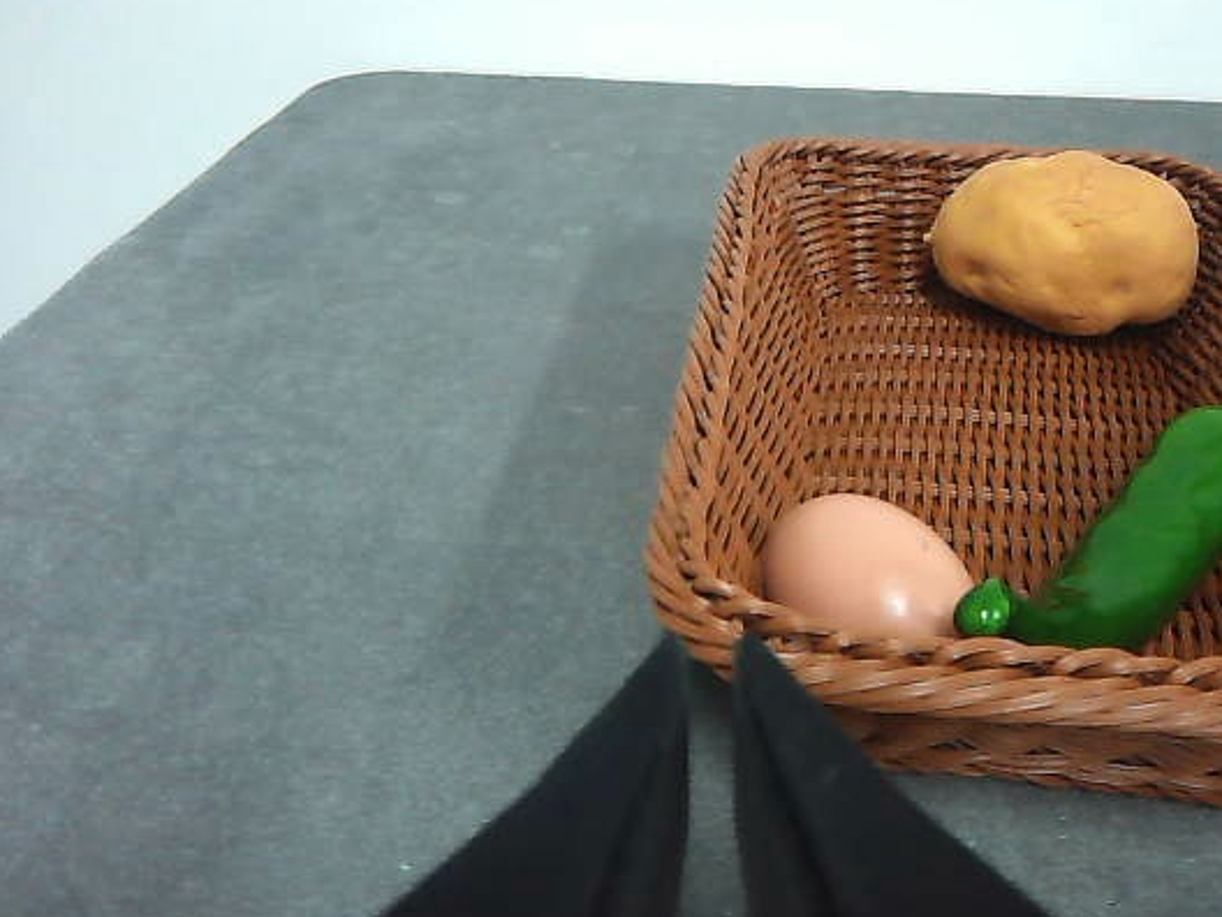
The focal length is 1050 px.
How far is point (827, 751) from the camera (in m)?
0.09
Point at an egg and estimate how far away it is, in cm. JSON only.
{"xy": [866, 561], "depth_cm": 24.1}
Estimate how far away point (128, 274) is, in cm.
45.2
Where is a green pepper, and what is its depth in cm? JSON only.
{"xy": [1146, 526], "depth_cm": 27.0}
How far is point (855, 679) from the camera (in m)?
0.20
